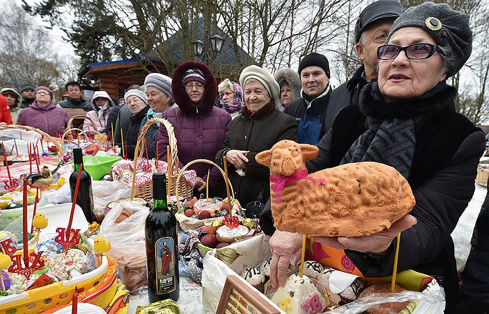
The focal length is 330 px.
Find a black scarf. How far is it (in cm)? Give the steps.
Position in the image: (393, 127)
Edge pixels: (340, 164), (444, 81)
Span in the image = √((444 − 340)² + (164 − 81)²) = 133 px
Actual span ≈ 31.1 cm
Depth = focal length × actual span ÷ span in the image = 330 × 31.1 ÷ 133 = 77.2 cm
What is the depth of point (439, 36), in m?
0.727
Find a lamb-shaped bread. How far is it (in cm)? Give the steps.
Position in the image: (333, 194)
Edge pixels: (270, 182), (411, 208)
Span in the image = √((411 − 270)² + (208 − 182)²) = 143 px
Actual span ≈ 25.1 cm
Depth = focal length × actual span ÷ span in the image = 330 × 25.1 ÷ 143 = 57.9 cm
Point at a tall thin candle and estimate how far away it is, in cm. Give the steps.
Position in the image: (25, 223)
Edge pixels: (24, 178), (25, 266)
Span in the image = √((25 − 24)² + (266 − 178)²) = 88 px
Actual span ≈ 16.6 cm
Depth = focal length × actual span ÷ span in the image = 330 × 16.6 ÷ 88 = 62.3 cm
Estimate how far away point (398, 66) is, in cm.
74.6
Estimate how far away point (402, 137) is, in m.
0.752
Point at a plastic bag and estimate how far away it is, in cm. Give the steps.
Position in the image: (127, 243)
Edge pixels: (121, 203), (135, 292)
Span in the image = √((135 − 121)² + (292 − 203)²) = 90 px
Actual span ≈ 25.6 cm
Depth = focal length × actual span ÷ span in the image = 330 × 25.6 ÷ 90 = 93.9 cm
